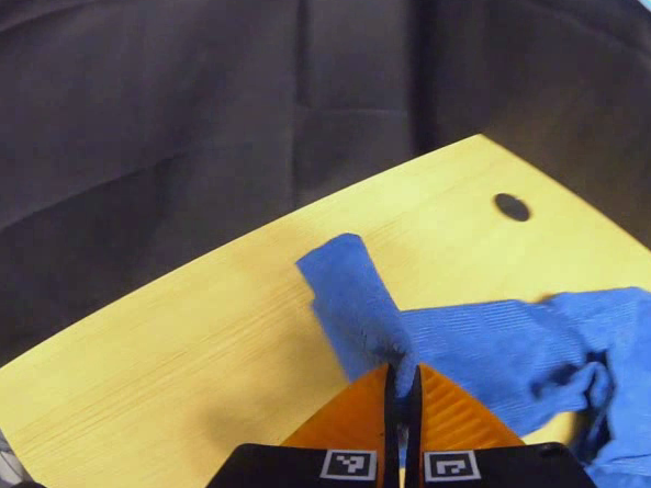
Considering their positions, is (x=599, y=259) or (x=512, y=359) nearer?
(x=512, y=359)

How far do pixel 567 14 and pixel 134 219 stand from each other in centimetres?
73.4

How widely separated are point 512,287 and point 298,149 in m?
0.533

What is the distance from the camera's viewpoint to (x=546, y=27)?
0.311 m

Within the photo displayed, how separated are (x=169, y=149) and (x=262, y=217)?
11.32 inches

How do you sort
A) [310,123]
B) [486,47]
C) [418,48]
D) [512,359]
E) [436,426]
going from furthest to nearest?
[310,123], [418,48], [486,47], [512,359], [436,426]

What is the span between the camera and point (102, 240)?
0.512m

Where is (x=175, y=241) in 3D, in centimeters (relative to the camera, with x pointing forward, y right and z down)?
(62.7, -28.9, -0.5)

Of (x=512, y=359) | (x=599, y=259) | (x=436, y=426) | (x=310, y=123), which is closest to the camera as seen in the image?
(x=436, y=426)

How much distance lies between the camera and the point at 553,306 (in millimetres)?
273

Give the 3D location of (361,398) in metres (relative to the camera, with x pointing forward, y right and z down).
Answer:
(0.107, 0.010, 0.059)

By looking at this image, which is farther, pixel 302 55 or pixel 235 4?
pixel 302 55

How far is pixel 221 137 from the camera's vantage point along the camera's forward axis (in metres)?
0.565

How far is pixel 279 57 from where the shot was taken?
20.70 inches

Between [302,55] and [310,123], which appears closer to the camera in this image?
[302,55]

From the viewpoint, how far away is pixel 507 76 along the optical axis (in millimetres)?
408

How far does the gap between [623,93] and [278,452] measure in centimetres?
51.5

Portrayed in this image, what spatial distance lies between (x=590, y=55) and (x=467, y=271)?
1.195ft

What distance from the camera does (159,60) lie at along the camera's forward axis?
40.5cm

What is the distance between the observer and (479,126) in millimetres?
511

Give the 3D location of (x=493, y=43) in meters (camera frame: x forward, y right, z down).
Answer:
(0.390, 0.225, -0.338)

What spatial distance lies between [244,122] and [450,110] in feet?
1.180

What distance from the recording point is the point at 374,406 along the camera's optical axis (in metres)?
0.100
